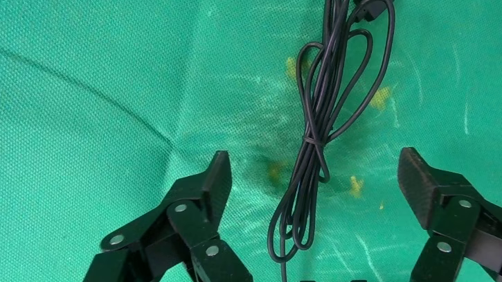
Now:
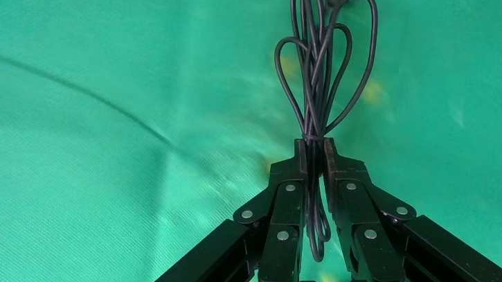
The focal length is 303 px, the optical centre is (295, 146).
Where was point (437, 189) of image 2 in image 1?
hidden
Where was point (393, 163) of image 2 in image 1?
hidden
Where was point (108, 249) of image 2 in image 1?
hidden
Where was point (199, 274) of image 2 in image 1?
on the gripper
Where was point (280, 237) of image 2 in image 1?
on the gripper
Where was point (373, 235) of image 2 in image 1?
on the gripper
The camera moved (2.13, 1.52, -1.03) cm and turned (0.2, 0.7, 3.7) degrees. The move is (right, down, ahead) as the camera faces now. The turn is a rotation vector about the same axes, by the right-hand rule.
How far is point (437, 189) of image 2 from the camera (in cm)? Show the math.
Same point in image 1: hidden, so can't triangulate
Estimated depth ≈ 23.8 cm
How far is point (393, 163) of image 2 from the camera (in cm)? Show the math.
Same point in image 1: hidden, so can't triangulate
Estimated depth ≈ 22.1 cm
